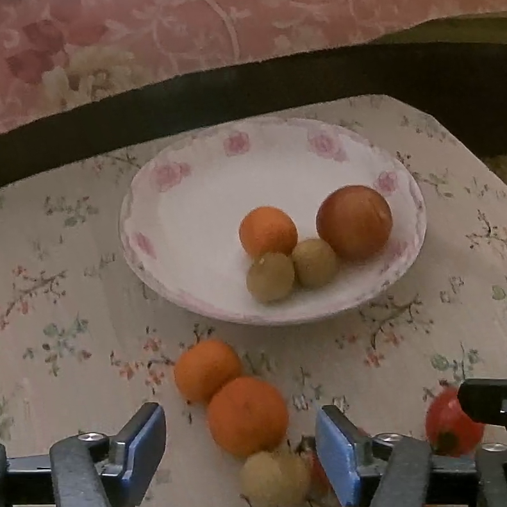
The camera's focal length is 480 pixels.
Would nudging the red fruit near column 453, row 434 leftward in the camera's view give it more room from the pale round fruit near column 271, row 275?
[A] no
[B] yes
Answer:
A
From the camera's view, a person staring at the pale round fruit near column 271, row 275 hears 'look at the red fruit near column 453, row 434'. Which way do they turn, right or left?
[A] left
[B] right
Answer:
B
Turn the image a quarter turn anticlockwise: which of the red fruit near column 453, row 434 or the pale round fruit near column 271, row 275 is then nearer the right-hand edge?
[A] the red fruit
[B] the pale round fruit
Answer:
A
